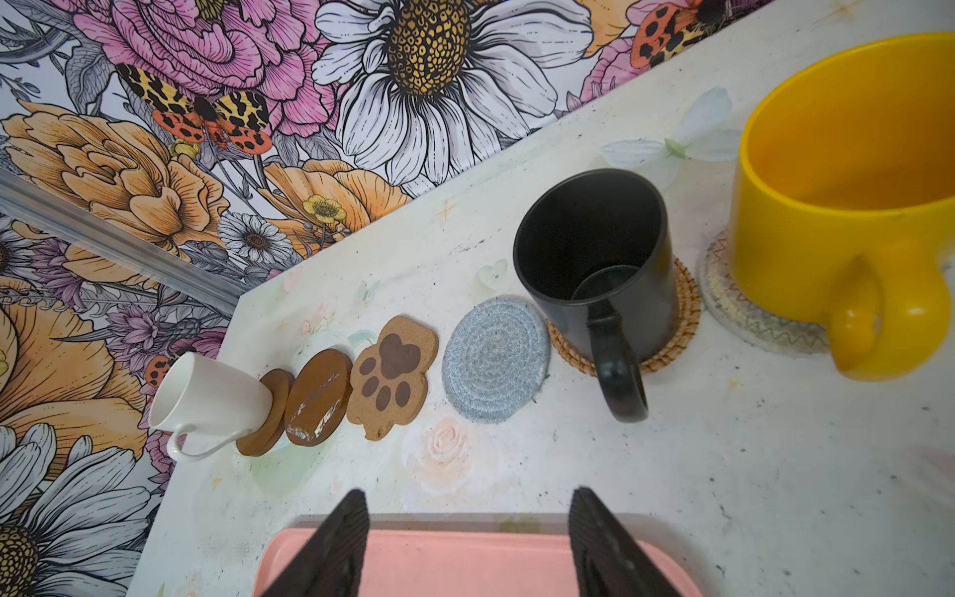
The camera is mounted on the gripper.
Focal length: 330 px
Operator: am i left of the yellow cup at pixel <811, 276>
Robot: yep
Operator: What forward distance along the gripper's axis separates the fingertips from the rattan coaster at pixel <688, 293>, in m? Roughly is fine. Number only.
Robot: 0.15
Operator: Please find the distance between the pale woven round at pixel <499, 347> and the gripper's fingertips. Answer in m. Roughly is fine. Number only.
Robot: 0.21
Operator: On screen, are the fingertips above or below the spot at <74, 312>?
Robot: below
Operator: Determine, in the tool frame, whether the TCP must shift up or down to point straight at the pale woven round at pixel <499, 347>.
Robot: down
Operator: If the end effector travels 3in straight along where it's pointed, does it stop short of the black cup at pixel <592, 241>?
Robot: yep
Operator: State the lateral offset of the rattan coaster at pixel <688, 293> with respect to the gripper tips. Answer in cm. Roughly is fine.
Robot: 16 to the right
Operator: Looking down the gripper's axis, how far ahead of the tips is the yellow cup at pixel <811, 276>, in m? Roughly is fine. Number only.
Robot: 0.08
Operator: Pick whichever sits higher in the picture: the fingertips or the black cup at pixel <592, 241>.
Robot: the black cup at pixel <592, 241>
